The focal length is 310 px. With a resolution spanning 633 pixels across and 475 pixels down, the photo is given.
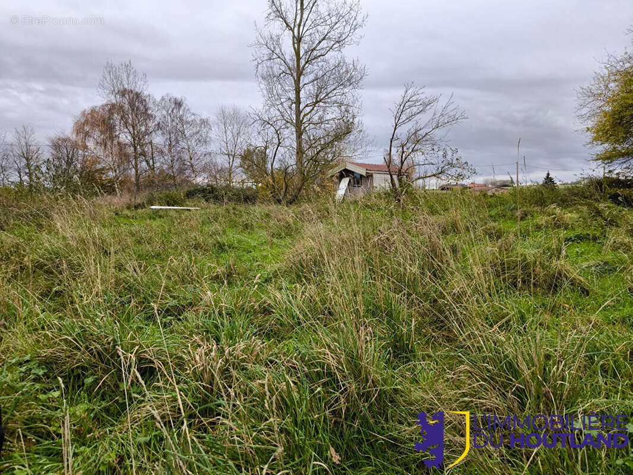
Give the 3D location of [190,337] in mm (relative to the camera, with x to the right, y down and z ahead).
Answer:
(-879, 700, 2189)

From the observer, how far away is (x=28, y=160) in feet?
42.3

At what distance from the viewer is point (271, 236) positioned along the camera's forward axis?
17.9ft

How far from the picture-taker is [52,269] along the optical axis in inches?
135

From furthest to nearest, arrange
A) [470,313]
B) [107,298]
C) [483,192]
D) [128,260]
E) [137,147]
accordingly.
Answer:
[137,147] > [483,192] > [128,260] > [107,298] > [470,313]

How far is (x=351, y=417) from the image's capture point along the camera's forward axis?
1573mm

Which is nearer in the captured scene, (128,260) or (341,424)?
(341,424)

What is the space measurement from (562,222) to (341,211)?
3.40 metres

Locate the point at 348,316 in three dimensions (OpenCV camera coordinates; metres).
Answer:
(0.22, 0.53, 2.12)

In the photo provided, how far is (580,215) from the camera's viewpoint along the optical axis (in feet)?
16.9

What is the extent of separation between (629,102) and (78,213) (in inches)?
675

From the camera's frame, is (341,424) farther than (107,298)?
No

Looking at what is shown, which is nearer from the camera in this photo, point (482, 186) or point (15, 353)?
point (15, 353)

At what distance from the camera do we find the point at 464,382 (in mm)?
1672

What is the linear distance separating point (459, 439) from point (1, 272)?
424 cm

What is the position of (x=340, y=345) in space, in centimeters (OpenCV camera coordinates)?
(14, 63, 181)

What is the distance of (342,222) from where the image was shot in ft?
13.7

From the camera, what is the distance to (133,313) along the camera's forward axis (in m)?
2.62

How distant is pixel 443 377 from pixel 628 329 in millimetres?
1449

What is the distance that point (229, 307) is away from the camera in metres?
2.51

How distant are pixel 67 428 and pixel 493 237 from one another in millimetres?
4829

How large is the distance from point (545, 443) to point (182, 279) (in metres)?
3.11

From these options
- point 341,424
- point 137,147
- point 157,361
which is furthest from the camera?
point 137,147
